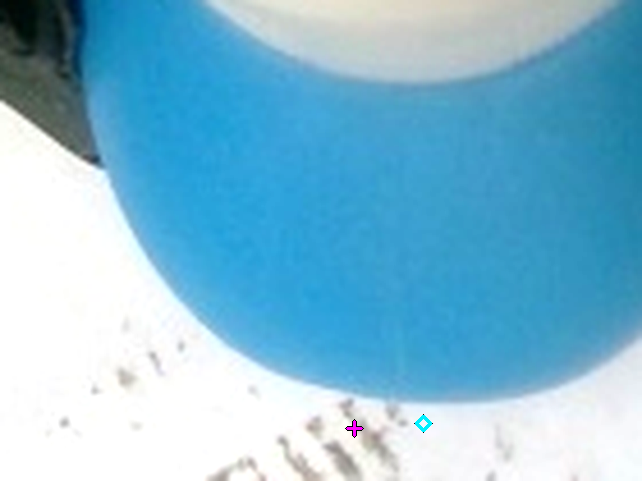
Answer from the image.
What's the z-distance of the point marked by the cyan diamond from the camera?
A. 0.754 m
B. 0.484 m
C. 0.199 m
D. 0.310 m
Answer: D. 0.310 m
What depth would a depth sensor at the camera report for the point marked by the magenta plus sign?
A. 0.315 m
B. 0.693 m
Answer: A. 0.315 m
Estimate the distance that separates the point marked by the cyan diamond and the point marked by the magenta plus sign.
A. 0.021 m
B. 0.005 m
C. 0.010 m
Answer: A. 0.021 m
